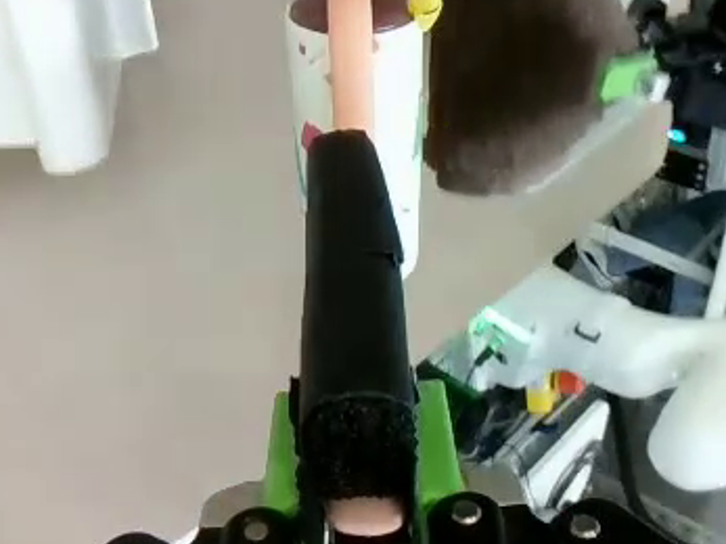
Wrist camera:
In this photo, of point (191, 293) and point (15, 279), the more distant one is point (191, 293).
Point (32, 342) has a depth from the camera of 0.372 m.
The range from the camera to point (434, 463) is 0.124 m.
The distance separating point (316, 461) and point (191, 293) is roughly 0.337 m.
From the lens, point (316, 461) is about 0.122 m away.
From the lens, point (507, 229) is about 0.710 m away.
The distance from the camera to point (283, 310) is 0.512 m.
